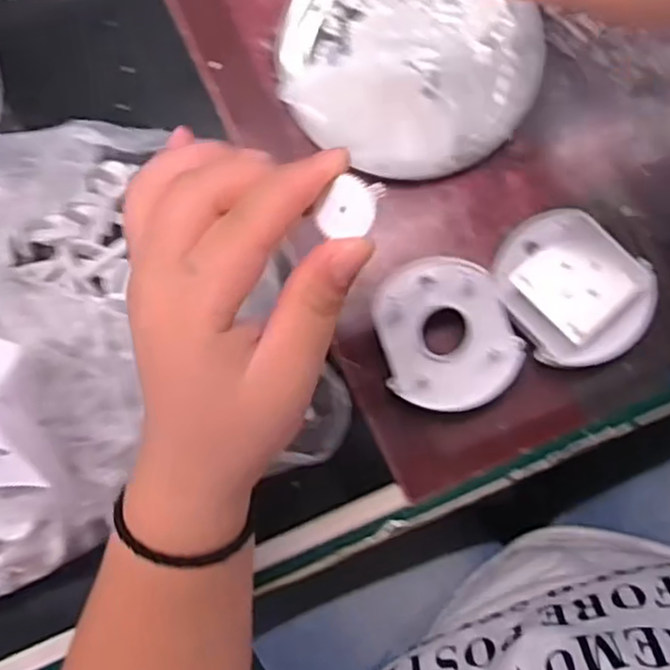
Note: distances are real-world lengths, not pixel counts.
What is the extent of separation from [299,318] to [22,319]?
0.183 metres

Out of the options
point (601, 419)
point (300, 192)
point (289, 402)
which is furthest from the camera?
point (601, 419)

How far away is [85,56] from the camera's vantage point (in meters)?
0.387

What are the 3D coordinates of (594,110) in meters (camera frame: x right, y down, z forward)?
(0.133, -0.115, 0.356)

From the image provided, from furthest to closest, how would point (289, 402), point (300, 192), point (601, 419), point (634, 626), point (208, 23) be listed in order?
point (208, 23) > point (601, 419) > point (634, 626) > point (289, 402) > point (300, 192)

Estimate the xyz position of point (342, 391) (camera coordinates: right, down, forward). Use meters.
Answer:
(0.004, 0.029, 0.354)

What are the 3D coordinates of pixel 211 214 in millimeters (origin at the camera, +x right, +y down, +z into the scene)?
(-37, -36, 210)

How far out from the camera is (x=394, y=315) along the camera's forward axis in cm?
33.1

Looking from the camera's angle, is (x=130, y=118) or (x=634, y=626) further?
(x=130, y=118)

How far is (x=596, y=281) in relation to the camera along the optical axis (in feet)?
1.009

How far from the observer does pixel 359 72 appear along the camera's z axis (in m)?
0.354

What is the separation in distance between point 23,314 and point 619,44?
0.331 meters

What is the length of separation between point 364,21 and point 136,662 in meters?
0.336

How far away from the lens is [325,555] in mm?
353

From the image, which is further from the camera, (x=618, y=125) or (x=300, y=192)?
(x=618, y=125)

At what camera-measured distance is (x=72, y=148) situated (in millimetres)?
315

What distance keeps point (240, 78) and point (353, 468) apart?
0.702 feet

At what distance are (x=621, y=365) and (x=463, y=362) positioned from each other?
0.271 feet

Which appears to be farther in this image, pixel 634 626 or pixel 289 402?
pixel 634 626

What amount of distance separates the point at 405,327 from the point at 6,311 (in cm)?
19.0

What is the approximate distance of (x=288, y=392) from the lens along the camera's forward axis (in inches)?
8.91

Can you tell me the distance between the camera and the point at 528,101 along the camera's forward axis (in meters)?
0.354

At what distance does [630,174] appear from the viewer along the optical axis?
1.152 ft
